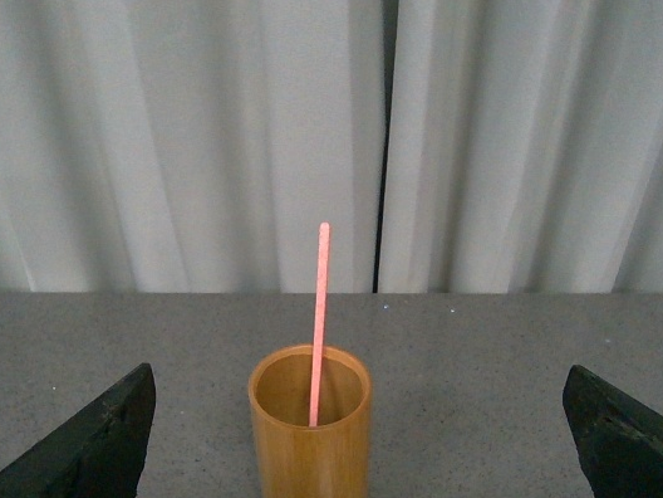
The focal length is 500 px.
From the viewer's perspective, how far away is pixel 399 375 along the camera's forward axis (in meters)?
0.514

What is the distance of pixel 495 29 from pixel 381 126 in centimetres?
15.2

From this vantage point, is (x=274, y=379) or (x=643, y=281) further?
(x=643, y=281)

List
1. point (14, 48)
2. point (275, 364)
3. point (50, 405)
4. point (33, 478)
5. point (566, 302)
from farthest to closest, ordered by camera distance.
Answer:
point (566, 302)
point (14, 48)
point (50, 405)
point (275, 364)
point (33, 478)

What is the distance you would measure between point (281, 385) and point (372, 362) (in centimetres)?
19.7

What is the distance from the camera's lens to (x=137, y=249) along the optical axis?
0.631 meters

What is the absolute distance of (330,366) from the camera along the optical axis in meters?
0.352

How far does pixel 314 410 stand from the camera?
344 millimetres

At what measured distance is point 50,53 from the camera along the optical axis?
1.748 feet

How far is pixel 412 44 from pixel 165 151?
11.17 inches

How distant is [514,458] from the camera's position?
1.388 feet

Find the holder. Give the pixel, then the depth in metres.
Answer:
(310, 468), 0.300 metres

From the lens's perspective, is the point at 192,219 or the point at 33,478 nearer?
the point at 33,478

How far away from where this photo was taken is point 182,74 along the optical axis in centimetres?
51.8

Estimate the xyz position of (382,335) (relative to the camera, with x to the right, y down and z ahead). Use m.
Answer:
(0.057, 0.099, 0.572)

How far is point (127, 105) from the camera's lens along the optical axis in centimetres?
52.4

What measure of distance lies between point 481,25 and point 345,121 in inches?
6.92

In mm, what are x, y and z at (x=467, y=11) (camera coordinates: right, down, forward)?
(140, -243, 527)
